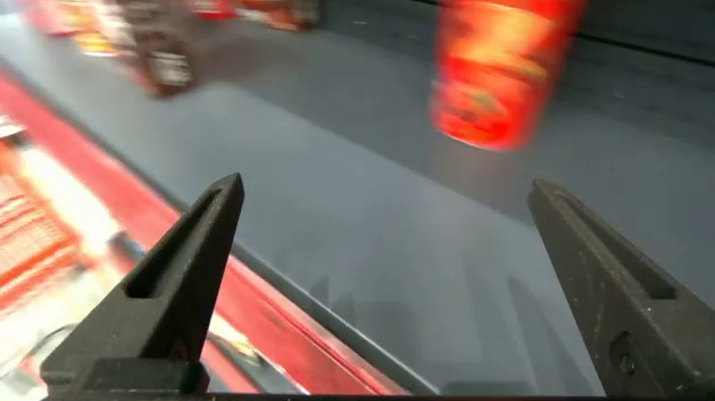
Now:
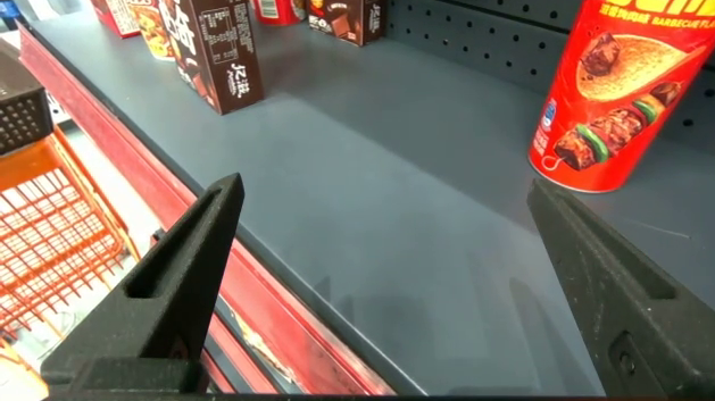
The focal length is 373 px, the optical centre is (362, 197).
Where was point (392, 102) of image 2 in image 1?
[325, 84]
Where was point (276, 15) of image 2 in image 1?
[214, 10]
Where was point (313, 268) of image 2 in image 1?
[243, 228]
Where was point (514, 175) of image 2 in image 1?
[431, 140]
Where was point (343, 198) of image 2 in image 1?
[274, 168]
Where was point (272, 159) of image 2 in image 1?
[208, 139]
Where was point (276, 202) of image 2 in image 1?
[211, 176]
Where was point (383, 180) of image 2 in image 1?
[312, 150]
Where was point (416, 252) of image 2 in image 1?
[338, 208]
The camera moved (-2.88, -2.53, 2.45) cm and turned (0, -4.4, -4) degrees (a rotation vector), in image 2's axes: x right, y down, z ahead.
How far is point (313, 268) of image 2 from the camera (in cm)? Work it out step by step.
Match in image 1: (243, 228)
Lens distortion: small
With the camera's turn undone = (243, 228) rotated by (0, 4.4, 4) degrees = (272, 220)
Shift in y = 220 - 268 = -48 px
Pixels from centre = 220 - 197 = 23 px
Depth = (focal length * move down - pixels from centre * move ahead) / shift = (373 * (-2.53) - 23 * 2.45) / (-48) = (-943.69 - 56.35) / (-48) = -1000.04 / (-48) = 20.8 cm
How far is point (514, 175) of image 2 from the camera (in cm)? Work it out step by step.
Match in image 1: (431, 140)
Lens distortion: small
With the camera's turn undone = (431, 140) rotated by (0, 4.4, 4) degrees = (465, 145)
Shift in x = 465 - 514 = -49 px
Pixels from centre = 465 - 362 = 103 px
Depth = (focal length * move right - pixels from centre * move ahead) / shift = (373 * (-2.88) - 103 * 2.45) / (-49) = (-1074.24 - 252.35) / (-49) = -1326.59 / (-49) = 27.1 cm
